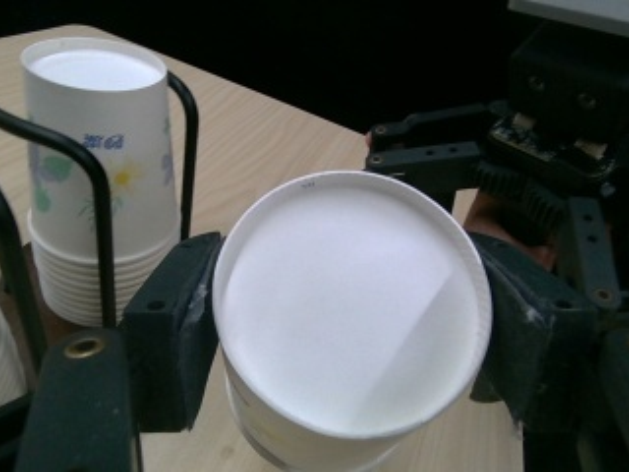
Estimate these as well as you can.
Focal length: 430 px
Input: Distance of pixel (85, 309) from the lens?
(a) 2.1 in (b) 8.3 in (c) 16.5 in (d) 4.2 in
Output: b
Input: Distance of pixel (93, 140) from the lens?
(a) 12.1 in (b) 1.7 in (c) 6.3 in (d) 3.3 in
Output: c
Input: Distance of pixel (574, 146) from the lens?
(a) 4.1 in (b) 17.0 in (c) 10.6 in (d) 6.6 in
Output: d
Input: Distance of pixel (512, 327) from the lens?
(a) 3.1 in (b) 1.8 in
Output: a
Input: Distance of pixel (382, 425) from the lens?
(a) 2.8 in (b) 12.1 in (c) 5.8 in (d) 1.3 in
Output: a
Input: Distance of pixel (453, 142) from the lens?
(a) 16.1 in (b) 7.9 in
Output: b
